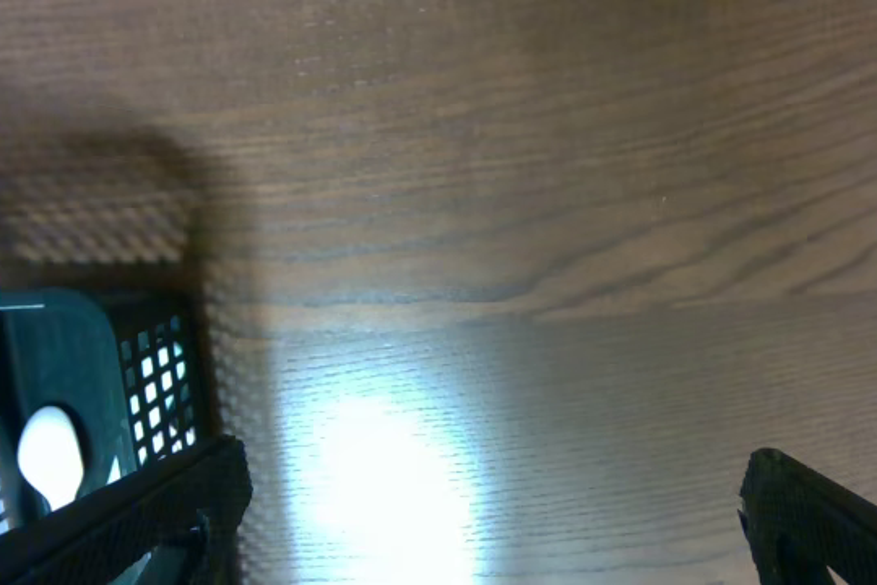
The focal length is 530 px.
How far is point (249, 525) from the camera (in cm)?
31.6
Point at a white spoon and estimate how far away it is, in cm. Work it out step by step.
Position in the image: (49, 446)
Opposite edges: (21, 473), (78, 444)
Size in the image = √((78 - 21)² + (473 - 444)²) = 64 px
Actual size ≈ 3.5 cm
Distance from the camera = focal length · actual size / size in the image = 530 · 3.5 / 64 = 29.0 cm
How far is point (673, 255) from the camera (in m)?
0.289
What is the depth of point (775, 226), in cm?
28.8
